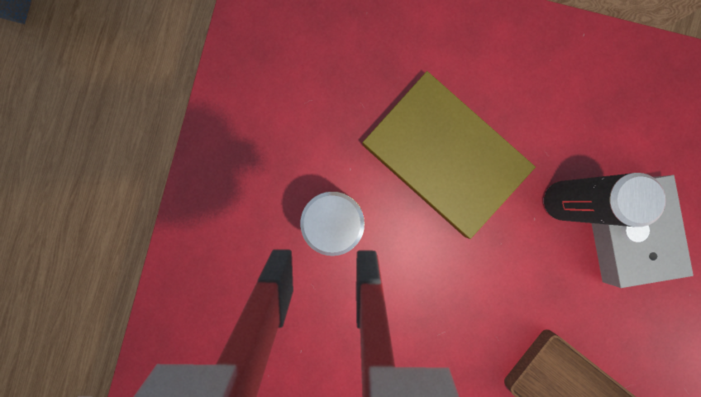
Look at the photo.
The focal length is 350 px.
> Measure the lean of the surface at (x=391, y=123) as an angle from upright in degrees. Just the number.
90
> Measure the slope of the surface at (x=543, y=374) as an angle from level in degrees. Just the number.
0
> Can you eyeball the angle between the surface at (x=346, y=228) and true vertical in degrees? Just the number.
90
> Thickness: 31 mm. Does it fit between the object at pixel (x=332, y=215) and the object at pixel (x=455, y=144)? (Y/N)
Y
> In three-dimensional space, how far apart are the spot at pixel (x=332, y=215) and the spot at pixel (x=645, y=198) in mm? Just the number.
303
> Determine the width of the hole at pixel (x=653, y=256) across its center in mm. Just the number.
10
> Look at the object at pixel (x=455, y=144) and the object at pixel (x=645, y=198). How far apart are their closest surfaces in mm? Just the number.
37
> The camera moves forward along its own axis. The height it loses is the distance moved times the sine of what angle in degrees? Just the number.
88
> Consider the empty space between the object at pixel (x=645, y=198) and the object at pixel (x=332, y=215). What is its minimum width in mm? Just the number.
241
